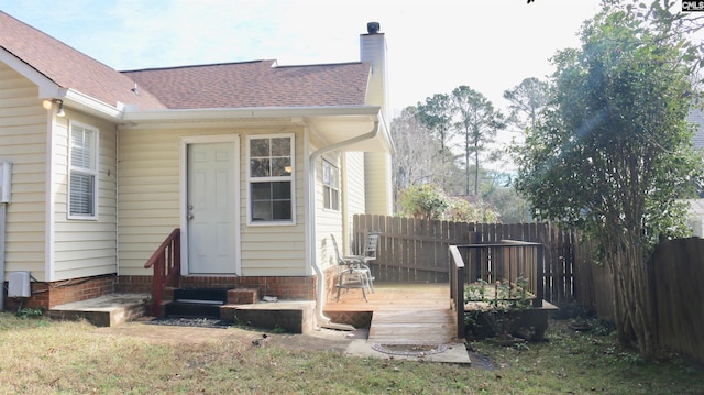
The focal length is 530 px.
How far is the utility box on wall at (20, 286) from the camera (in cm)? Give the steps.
Opposite edges: (19, 271), (19, 297)
Physical size ≈ 31.5 cm
Apparent size = 297 - 271 = 26 px
Depth = focal length · physical size / apparent size = 530 · 31.5 / 26 = 642.1 cm
